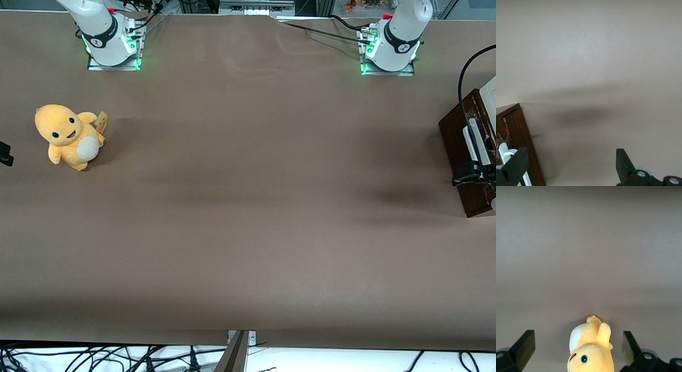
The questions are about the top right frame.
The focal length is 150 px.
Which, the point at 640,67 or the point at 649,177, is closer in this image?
the point at 649,177

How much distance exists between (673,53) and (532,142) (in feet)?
1.794

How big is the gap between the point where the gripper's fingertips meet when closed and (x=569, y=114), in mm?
342

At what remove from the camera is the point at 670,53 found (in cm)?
47.9

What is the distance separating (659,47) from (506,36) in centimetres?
46.9

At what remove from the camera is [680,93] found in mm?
506

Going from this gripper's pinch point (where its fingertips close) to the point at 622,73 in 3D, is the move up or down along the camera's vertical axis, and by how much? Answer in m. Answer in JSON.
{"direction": "up", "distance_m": 0.117}

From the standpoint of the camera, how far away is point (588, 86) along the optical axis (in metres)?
0.486

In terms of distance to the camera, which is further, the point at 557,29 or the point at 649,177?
the point at 557,29

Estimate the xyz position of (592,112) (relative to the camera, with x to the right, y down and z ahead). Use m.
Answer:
(0.012, 0.066, 0.503)

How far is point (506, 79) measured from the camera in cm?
46.8

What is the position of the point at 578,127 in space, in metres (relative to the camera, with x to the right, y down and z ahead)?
(-0.035, 0.117, 0.511)

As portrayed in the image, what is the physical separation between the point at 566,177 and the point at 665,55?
0.546 meters

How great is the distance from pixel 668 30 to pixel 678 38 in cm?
4.0

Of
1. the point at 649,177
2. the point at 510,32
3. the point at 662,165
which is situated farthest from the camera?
the point at 662,165

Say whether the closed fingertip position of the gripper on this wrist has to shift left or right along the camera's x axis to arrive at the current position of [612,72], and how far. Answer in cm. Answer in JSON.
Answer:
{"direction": "right", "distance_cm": 9.3}

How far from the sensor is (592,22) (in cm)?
44.9

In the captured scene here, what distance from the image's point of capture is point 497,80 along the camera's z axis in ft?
1.531

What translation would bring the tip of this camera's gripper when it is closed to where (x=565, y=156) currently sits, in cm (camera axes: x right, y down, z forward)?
(-6.5, 17.1, 36.8)

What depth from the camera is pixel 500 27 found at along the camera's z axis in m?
0.438

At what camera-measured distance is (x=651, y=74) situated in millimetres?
488

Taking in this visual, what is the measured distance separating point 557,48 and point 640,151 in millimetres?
451

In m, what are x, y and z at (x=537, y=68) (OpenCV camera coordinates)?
(-0.163, -0.076, 0.466)

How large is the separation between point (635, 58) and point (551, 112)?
0.322 meters

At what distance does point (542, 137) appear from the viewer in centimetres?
51.2

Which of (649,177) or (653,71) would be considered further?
(653,71)

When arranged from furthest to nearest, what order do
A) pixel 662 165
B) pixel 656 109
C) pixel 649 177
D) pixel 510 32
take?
pixel 662 165, pixel 656 109, pixel 510 32, pixel 649 177
